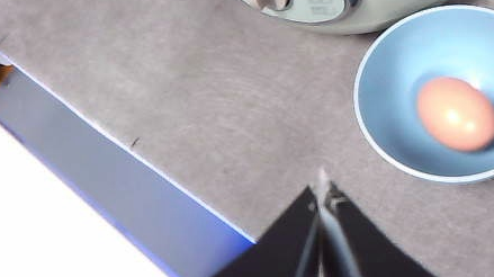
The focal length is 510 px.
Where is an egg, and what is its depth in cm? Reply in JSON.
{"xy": [457, 114], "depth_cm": 32.1}
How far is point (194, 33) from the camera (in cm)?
46.2
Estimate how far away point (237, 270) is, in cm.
8.6
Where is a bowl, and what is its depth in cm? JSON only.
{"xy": [475, 44], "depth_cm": 35.1}
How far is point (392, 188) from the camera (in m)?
0.352
